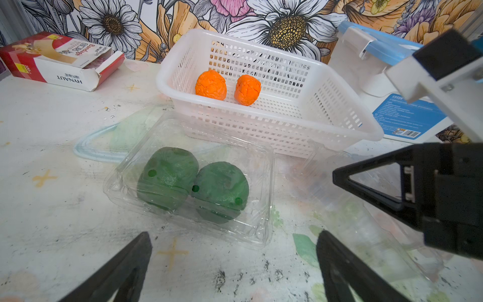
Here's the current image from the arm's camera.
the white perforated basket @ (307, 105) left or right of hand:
right
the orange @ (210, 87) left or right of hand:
left
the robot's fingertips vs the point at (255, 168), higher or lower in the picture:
lower
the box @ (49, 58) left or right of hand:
left
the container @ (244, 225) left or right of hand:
right
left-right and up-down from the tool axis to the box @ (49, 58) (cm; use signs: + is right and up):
(-34, 8)
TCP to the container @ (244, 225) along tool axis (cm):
9
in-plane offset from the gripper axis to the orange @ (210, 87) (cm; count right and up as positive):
(-5, 3)
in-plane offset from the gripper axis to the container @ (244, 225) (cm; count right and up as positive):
(1, -10)
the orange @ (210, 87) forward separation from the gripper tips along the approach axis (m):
0.29
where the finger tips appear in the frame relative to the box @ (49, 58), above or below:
below
